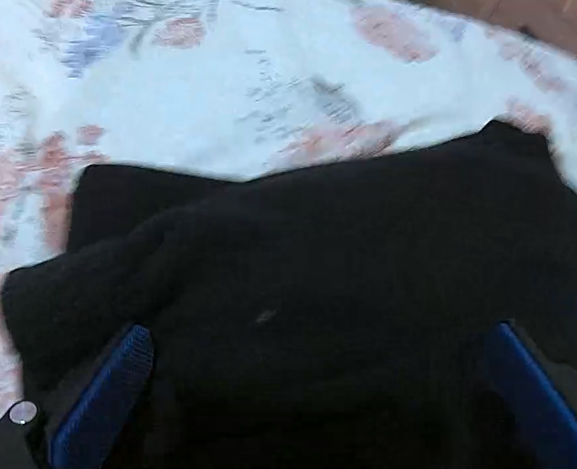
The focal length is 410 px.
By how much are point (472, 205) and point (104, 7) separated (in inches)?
14.64

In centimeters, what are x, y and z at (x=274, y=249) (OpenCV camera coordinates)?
(-0.4, 0.5, 13.0)

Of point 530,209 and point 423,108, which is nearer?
point 530,209

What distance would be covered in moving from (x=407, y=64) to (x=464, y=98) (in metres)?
0.062

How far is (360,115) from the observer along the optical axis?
0.283 m

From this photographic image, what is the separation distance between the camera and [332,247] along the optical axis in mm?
135

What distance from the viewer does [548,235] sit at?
0.163 meters

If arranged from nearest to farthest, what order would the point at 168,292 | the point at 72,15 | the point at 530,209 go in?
the point at 168,292, the point at 530,209, the point at 72,15

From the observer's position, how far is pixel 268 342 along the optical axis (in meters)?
0.110

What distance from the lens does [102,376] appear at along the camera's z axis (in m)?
0.081

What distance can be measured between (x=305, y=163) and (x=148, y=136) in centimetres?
10.0

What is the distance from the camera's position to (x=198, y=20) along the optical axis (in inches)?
12.80

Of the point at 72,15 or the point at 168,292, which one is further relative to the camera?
the point at 72,15

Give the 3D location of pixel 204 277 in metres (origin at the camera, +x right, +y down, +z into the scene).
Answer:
(-0.026, 0.013, 0.123)

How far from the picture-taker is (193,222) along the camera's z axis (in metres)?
0.128

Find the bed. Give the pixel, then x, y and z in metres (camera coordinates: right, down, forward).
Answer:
(191,86), at (-0.070, -0.104, 0.272)

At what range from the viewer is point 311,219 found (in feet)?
0.460

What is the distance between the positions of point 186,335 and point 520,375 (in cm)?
8.7
